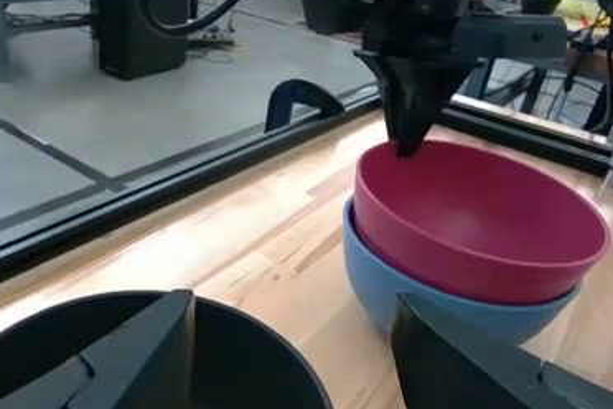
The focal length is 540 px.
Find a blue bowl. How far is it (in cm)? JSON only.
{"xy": [516, 322], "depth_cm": 27.4}
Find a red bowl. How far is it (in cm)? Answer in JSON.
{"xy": [472, 221], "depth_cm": 37.0}
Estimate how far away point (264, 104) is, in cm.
359.9
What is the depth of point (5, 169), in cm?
236.2
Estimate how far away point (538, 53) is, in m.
0.311
